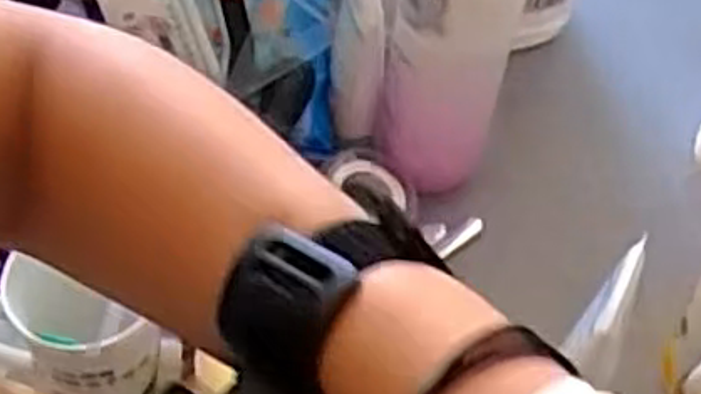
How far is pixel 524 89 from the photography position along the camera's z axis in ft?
2.68

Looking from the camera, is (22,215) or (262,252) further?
(22,215)

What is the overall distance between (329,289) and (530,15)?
550 millimetres

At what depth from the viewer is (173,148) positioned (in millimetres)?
316

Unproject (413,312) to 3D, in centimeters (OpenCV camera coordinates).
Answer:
(1.5, 2.7, 26.4)

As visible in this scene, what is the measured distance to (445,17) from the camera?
0.60 metres

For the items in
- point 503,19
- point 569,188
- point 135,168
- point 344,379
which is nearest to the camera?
point 344,379

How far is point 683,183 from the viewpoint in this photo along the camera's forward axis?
29.78 inches

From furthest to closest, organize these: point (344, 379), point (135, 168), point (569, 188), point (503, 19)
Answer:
point (569, 188) → point (503, 19) → point (135, 168) → point (344, 379)

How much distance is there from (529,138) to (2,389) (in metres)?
0.41

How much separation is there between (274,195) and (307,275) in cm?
3.7

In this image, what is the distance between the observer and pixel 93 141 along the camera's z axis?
32.1 centimetres

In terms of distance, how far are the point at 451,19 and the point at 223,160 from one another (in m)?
0.32

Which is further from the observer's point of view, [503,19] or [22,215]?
[503,19]

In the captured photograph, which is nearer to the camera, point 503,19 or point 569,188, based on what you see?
point 503,19

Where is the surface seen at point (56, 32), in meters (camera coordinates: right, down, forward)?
(-0.090, -0.050, 0.341)

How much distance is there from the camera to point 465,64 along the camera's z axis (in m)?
0.64

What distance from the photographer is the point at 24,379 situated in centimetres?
60.0

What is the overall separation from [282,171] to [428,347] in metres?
0.08

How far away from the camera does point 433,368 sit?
256mm

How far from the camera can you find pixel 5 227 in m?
0.34

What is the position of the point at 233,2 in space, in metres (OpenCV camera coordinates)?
(-0.071, -0.118, 0.681)

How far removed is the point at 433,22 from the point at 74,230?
324mm
